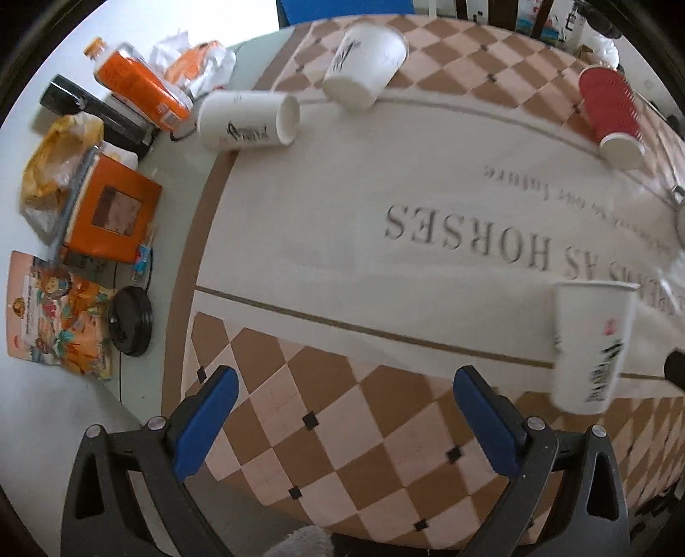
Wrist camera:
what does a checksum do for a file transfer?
It lets you check that the data arrived without being corrupted.
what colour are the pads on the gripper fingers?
Blue
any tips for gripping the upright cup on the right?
Close the jaws gently around its sides so the thin wall doesn't crush.
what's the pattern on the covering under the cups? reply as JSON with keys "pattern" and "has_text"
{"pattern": "brown and beige diamonds around a plain pale area", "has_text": true}
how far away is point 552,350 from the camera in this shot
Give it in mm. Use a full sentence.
The image puts point 552,350 at a depth of 155 mm.
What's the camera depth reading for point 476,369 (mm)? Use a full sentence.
The camera is separated from point 476,369 by 170 mm.
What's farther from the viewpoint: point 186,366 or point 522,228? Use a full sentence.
Out of point 186,366 and point 522,228, the one further from the camera is point 186,366.
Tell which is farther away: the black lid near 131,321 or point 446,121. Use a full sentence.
Looking at the black lid near 131,321 and point 446,121, the one further back is the black lid near 131,321.
